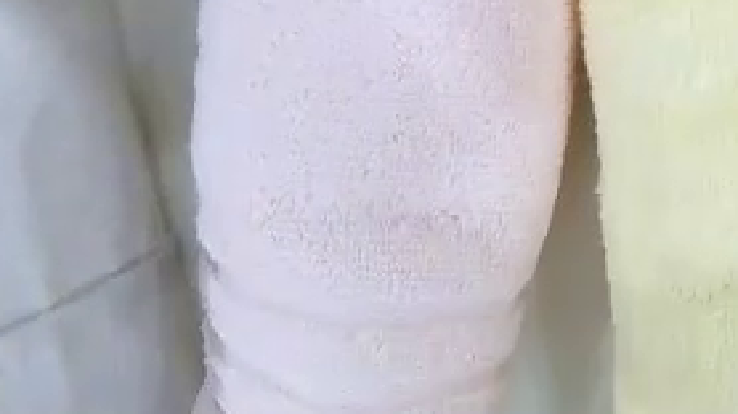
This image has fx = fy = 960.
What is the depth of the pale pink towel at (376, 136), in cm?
19.4
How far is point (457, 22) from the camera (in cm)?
16.9
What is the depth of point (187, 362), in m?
0.27
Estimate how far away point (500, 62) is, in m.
0.17
